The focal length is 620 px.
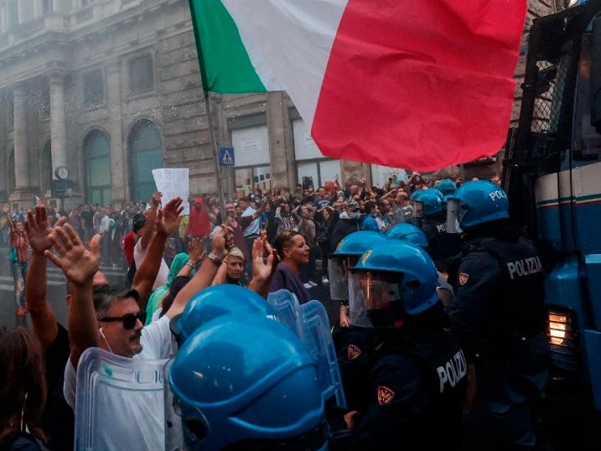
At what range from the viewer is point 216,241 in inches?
144

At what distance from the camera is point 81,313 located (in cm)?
217

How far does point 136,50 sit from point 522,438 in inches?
810

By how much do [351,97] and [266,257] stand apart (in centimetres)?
105

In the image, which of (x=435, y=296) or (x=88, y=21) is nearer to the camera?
(x=435, y=296)

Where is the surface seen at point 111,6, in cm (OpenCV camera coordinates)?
(-718, -843, 2265)

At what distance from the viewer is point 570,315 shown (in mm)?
4357

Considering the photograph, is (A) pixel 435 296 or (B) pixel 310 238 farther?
(B) pixel 310 238

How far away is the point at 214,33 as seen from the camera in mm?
3685

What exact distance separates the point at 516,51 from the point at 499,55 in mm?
95

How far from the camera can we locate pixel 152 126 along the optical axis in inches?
855

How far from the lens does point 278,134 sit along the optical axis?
18608 mm

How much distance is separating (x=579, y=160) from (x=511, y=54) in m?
0.80

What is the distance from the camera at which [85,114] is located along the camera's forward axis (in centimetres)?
2344

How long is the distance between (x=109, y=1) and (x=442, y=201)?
19.4 m

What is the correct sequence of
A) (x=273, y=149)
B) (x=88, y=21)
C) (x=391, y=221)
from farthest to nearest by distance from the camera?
(x=88, y=21), (x=273, y=149), (x=391, y=221)

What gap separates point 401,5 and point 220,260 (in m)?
1.89

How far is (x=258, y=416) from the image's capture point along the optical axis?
126 cm

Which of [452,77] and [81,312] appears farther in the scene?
[452,77]

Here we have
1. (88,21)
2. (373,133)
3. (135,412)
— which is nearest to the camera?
(135,412)

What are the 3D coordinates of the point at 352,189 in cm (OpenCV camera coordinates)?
(90, -71, 1234)

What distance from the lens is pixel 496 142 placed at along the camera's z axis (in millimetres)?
3818

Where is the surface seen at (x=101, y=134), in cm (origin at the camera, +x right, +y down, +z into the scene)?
(-783, -357, 2347)
